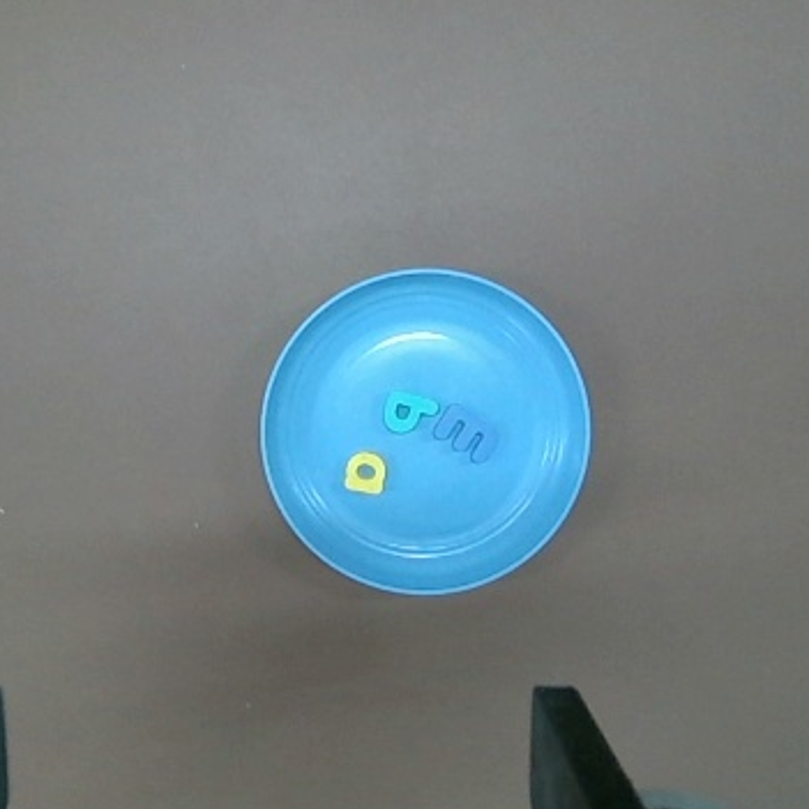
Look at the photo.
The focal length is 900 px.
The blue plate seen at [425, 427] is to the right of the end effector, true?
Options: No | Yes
Yes
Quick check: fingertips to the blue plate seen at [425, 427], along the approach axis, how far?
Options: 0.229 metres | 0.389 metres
0.389 metres
